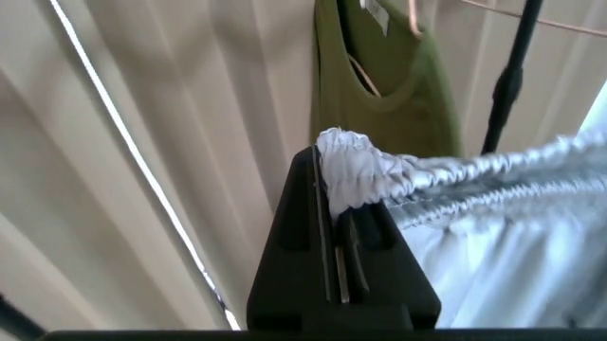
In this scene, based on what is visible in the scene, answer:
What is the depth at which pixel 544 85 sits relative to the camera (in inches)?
34.02

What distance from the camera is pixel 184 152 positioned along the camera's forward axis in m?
0.58

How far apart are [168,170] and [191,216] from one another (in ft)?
0.41

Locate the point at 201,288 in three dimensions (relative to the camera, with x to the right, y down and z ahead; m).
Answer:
(-0.248, 0.293, 0.766)

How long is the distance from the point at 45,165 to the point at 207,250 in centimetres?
34.1

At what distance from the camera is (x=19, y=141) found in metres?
0.48

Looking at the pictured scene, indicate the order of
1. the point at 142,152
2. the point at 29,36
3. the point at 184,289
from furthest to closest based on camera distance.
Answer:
the point at 184,289, the point at 142,152, the point at 29,36

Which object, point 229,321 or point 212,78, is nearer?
point 212,78

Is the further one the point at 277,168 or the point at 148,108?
the point at 277,168

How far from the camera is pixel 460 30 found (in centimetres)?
65.5

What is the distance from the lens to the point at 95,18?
0.39m

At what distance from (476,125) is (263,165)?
60.9 centimetres

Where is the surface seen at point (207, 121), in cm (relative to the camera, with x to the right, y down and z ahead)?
(-17.6, -9.1, 58.2)

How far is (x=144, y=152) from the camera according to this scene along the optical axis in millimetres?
519

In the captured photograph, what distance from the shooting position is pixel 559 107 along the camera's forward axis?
951mm

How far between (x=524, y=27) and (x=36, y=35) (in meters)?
0.64

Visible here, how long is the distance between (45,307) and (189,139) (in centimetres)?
48.1

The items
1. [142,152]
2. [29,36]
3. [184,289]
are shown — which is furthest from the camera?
[184,289]

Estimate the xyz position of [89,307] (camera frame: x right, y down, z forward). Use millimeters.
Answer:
(-458, 297, 662)

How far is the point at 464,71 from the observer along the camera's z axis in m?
0.72

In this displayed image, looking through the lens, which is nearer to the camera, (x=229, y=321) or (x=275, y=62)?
(x=275, y=62)

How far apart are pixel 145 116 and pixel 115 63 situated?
8.7 centimetres

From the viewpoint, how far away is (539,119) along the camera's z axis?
951mm
